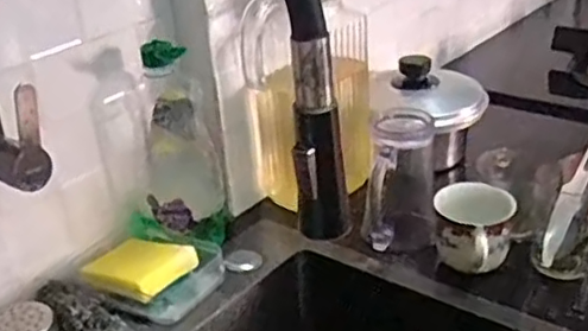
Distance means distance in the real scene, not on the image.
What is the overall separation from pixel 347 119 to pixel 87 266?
316mm

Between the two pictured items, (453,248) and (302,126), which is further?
(453,248)

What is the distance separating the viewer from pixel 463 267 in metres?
0.678

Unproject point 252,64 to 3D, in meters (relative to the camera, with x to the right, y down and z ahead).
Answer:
(-0.042, -0.101, 0.726)

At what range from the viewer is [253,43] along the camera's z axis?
0.716 metres

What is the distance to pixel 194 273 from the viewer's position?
68.8cm

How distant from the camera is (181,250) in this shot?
69.2 cm

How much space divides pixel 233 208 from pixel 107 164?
165mm

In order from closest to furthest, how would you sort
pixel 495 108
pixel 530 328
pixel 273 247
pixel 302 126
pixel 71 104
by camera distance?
pixel 302 126 → pixel 530 328 → pixel 71 104 → pixel 273 247 → pixel 495 108

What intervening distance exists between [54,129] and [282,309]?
28.8 cm

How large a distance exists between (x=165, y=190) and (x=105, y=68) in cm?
13.9

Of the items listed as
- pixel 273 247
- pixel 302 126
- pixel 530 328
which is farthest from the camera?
pixel 273 247

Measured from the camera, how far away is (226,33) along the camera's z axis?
734 millimetres

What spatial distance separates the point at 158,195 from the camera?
29.35 inches

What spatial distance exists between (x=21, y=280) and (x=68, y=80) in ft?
0.628

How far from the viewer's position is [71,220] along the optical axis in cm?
68.9

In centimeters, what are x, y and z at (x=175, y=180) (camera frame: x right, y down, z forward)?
(-12.2, 1.6, 74.2)

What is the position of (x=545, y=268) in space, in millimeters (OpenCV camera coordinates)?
(234, 96, 676)

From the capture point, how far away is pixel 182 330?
65.0 cm

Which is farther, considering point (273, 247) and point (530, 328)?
point (273, 247)

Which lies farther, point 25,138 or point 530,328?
point 530,328

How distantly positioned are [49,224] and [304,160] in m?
0.329

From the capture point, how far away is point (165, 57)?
66.2 centimetres
